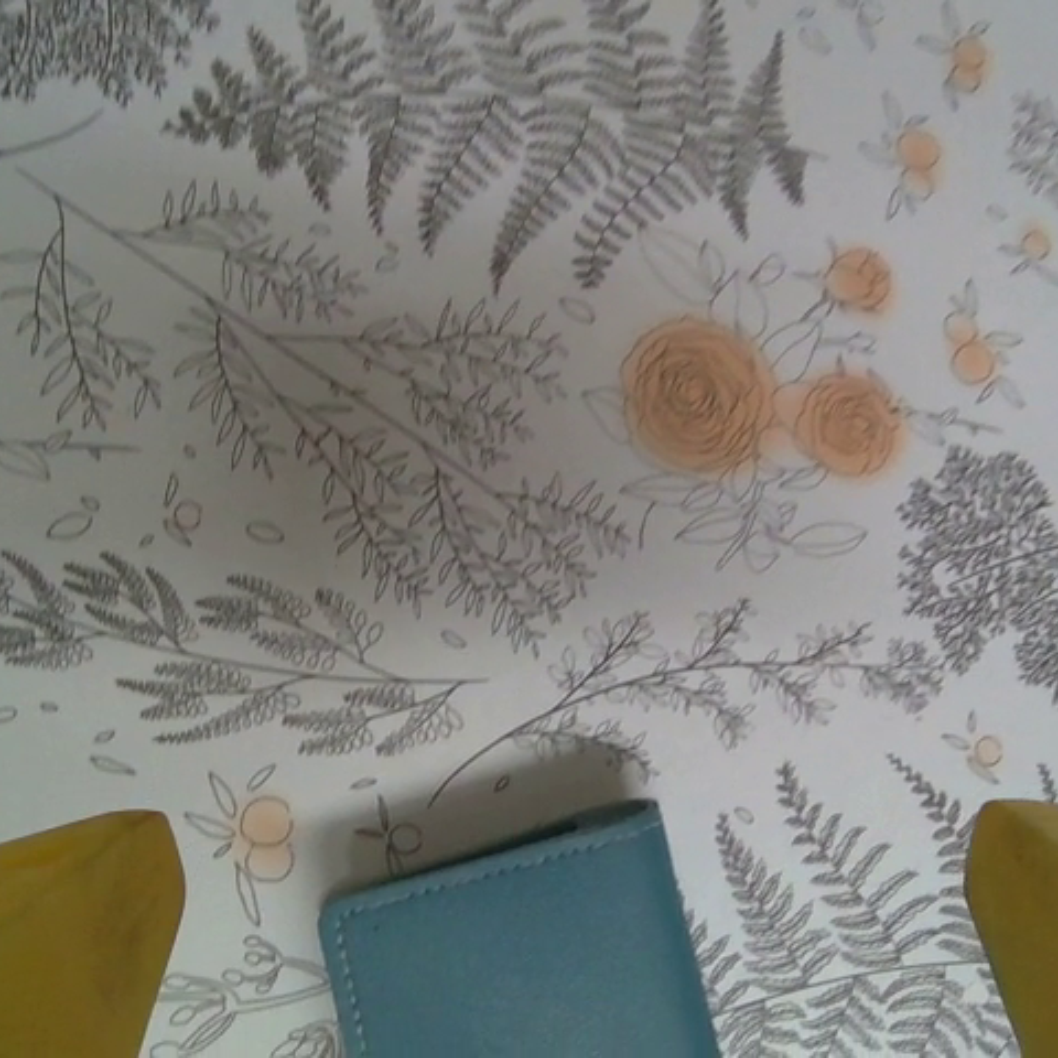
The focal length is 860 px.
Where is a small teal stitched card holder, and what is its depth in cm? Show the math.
Position in the image: (541, 946)
Edge pixels: (337, 1013), (685, 926)
Size in the image = sqrt((685 - 337)**2 + (1013 - 926)**2) = 359 px
Physical size ~ 7.1 cm
Distance from the camera = focal length * physical size / size in the image = 860 * 7.1 / 359 = 17.0 cm
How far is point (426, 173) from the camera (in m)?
0.206
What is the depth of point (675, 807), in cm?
19.9
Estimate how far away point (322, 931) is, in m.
0.164
